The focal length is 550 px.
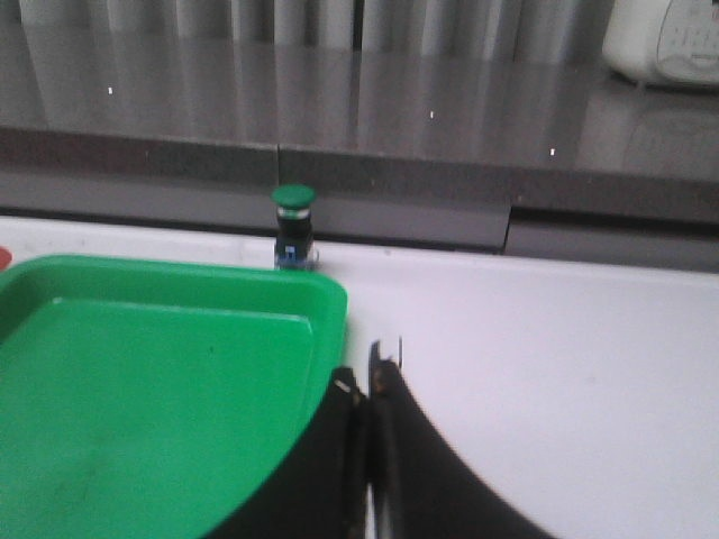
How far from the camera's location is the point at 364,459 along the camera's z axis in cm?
9.1

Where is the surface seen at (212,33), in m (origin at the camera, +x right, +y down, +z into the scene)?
(-0.284, -0.444, 1.107)

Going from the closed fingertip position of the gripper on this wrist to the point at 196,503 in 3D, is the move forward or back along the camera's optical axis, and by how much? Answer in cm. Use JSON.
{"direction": "forward", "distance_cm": 16.8}

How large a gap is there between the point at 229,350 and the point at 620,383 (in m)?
0.27

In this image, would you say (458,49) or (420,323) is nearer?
(420,323)

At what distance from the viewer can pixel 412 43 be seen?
1085mm

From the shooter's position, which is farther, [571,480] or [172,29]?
[172,29]

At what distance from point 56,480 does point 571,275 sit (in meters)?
0.44

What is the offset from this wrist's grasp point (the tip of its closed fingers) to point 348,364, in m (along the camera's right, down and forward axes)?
(-0.008, 0.044, 0.274)

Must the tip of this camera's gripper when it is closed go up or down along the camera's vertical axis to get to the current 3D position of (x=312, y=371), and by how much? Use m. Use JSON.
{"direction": "down", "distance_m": 0.041}

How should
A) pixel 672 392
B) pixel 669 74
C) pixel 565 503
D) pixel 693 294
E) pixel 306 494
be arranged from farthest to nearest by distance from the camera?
pixel 669 74 → pixel 693 294 → pixel 672 392 → pixel 565 503 → pixel 306 494

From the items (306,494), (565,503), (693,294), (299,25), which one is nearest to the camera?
(306,494)

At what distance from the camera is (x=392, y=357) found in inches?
15.75

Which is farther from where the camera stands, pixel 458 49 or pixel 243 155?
pixel 458 49

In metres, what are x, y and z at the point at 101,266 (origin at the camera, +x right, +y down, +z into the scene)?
(-0.197, 0.008, 0.430)

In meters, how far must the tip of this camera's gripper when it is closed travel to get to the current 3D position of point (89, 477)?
0.24

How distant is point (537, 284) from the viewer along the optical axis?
50.2cm

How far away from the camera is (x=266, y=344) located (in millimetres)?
401

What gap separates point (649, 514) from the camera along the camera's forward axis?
294 mm

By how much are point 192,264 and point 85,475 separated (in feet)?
0.59

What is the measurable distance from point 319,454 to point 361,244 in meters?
0.49

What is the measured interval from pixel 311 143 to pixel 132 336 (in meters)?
0.24

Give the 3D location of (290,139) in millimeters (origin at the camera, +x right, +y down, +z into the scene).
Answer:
(-62, -111, 527)

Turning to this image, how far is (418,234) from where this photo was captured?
556mm

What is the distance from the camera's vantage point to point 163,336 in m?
0.40

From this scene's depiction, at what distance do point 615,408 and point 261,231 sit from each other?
1.167 ft

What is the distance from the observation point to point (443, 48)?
108.5 cm
